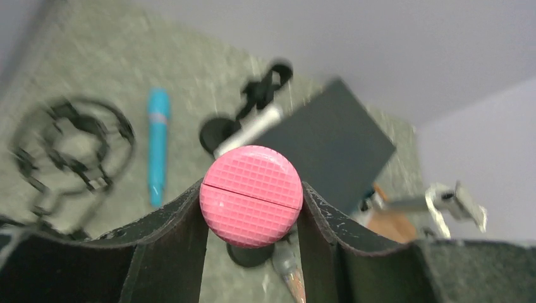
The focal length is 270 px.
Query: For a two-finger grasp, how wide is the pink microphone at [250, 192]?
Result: 1.6 inches
